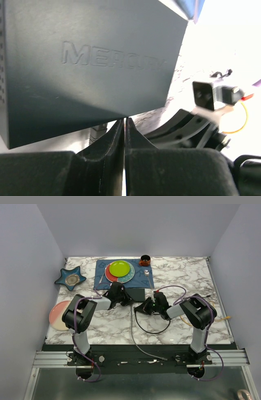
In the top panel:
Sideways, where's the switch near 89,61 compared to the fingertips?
19 mm left
